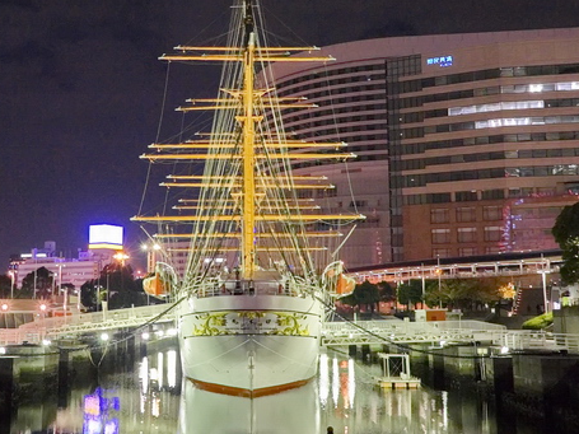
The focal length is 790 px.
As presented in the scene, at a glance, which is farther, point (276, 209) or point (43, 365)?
point (276, 209)

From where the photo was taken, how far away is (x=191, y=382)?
3823 cm

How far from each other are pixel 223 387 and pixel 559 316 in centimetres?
2667

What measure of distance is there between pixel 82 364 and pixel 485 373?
29076 mm

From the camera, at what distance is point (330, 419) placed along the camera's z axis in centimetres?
3333

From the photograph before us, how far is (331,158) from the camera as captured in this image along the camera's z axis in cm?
5648

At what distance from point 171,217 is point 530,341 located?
21135 millimetres

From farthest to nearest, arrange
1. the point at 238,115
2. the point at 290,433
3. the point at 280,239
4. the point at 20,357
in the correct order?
1. the point at 280,239
2. the point at 238,115
3. the point at 20,357
4. the point at 290,433

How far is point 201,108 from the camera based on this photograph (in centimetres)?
4827

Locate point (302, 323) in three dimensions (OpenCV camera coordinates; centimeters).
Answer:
(50, 449, 3378)

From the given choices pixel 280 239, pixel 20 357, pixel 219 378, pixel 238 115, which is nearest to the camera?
pixel 219 378

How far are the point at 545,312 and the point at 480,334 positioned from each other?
2051cm

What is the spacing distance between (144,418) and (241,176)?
21.5 meters

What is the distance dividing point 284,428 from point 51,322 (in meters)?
29.0

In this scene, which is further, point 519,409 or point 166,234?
point 166,234

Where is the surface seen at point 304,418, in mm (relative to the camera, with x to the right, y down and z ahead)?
(561, 7852, 31564)

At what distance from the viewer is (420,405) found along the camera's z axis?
40.0 meters

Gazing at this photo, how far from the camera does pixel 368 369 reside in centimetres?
6307

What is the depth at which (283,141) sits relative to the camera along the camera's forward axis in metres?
47.1

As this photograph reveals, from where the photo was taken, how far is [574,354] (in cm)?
3633

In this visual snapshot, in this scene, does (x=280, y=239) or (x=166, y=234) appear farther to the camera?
(x=280, y=239)

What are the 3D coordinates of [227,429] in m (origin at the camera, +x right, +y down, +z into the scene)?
(-2.28, 7.65, 28.99)

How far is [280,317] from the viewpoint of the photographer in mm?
32183
